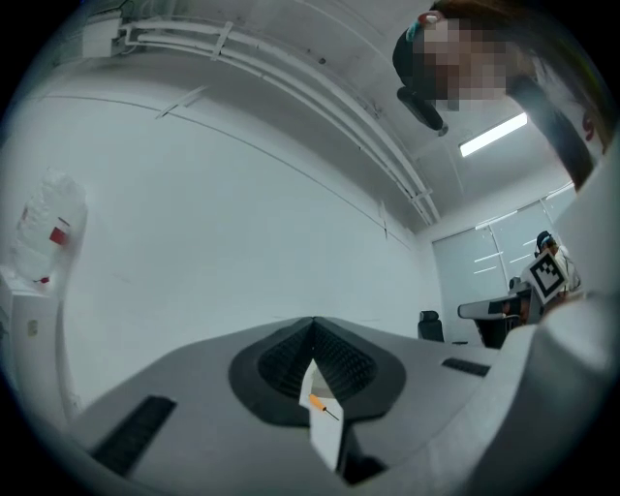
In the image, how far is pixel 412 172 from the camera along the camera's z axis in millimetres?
1502

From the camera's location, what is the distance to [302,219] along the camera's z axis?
939 millimetres

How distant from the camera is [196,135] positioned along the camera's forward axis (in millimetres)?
626

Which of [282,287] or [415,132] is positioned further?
[415,132]

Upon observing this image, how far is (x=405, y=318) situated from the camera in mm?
1445

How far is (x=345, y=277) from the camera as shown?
101.5 centimetres

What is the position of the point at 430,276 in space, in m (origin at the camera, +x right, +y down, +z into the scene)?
(2.061, 0.513, 2.095)

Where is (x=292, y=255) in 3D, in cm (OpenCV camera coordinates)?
(-10.9, 4.6, 81.2)

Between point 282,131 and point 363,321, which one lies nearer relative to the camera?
point 363,321

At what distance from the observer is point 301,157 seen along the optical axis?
115.4cm

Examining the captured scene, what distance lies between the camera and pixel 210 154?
0.67 metres

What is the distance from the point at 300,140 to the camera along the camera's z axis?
1240mm

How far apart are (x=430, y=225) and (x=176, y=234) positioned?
347.3cm

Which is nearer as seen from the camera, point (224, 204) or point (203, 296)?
point (203, 296)

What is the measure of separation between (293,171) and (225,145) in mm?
504

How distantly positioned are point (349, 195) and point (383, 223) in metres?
0.64

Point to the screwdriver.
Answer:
(317, 404)

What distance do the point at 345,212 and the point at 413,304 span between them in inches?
62.72
